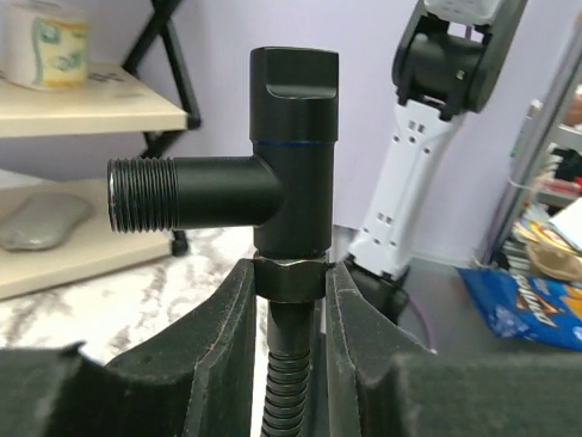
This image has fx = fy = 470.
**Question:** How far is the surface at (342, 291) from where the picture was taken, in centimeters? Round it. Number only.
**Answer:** 12

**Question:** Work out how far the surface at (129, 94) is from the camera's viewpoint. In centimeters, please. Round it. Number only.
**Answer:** 64

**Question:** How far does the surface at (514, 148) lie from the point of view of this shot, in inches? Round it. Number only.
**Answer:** 31

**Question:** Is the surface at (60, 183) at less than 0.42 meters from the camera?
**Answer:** No

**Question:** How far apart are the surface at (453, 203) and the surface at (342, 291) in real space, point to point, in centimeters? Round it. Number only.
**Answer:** 78

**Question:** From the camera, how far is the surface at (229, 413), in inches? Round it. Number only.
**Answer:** 4

